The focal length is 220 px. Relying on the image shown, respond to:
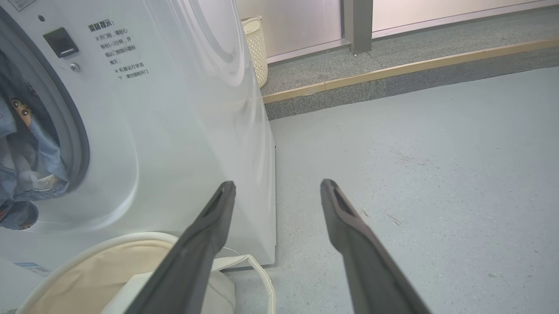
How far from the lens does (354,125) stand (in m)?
0.821

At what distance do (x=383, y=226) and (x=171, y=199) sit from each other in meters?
0.455

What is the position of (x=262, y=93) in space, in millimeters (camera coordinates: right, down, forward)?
(-72, -269, 924)

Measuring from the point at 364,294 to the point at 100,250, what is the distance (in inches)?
18.08

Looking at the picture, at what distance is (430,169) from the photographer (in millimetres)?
599

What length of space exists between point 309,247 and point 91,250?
1.373ft

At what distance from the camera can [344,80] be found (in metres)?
0.872

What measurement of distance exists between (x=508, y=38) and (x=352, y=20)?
0.634 metres

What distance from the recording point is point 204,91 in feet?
0.809

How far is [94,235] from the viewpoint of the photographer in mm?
368

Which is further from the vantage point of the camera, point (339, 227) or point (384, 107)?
point (384, 107)

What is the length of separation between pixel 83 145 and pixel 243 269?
1.246 ft

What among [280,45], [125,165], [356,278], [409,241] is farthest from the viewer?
[280,45]

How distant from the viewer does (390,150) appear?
0.688 metres

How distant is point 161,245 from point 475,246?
23.72 inches

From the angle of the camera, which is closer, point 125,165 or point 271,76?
point 125,165

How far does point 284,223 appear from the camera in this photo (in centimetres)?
56.3

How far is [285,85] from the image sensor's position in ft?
3.065

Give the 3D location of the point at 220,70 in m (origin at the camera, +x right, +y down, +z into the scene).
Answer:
(-0.086, -0.127, 0.314)

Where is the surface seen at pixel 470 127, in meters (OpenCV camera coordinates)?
(0.614, -0.096, 0.685)

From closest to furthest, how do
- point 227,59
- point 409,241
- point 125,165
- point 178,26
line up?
1. point 178,26
2. point 125,165
3. point 227,59
4. point 409,241

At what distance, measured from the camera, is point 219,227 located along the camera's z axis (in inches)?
3.31

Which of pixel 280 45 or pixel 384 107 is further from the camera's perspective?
pixel 280 45
